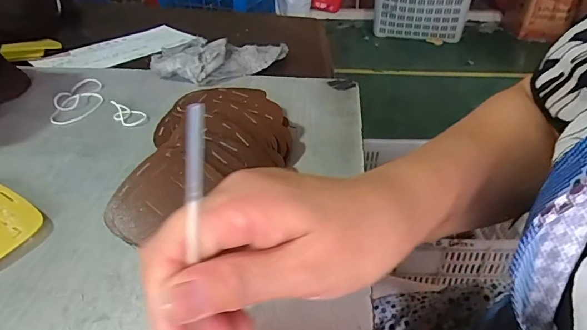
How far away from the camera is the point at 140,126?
404mm

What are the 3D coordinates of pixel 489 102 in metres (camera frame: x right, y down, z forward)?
(0.157, -0.050, 0.339)

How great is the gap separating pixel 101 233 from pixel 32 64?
35.1 centimetres

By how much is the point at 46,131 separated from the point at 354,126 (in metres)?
0.286

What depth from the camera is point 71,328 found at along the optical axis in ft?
0.750

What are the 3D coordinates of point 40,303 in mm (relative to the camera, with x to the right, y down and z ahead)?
(-144, 79, 241)

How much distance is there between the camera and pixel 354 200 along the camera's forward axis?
182 millimetres

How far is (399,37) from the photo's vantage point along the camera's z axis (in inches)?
109.83

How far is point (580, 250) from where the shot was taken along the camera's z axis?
7.28 inches

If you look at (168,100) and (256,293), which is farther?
(168,100)

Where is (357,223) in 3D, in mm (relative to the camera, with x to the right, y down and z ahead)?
(27, 25, 179)

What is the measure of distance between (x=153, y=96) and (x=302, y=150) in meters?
0.195

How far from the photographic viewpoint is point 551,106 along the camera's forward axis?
30.0 cm

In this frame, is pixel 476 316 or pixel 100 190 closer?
pixel 100 190

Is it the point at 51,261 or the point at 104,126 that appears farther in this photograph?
the point at 104,126

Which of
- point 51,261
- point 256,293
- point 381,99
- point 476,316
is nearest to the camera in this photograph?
point 256,293

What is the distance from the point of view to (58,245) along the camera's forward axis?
10.88 inches

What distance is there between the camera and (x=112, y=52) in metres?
0.568

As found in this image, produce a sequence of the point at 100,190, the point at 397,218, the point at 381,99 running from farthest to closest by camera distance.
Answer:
the point at 381,99 > the point at 100,190 > the point at 397,218

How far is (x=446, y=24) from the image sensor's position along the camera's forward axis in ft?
8.568

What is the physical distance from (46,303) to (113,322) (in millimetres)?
44

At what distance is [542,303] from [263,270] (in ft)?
0.435
